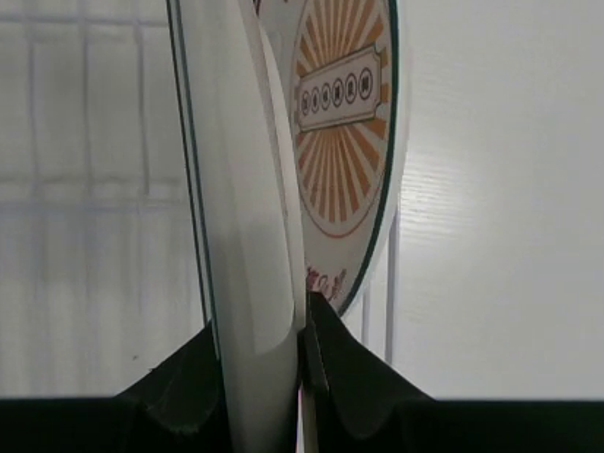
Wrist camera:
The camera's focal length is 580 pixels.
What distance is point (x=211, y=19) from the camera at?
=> Looking through the camera, point (x=211, y=19) is about 88 millimeters away.
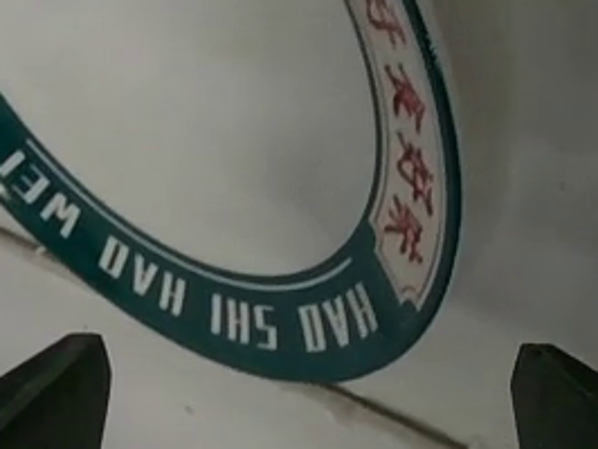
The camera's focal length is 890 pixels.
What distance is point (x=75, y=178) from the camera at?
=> Looking through the camera, point (x=75, y=178) is about 243 millimeters away.
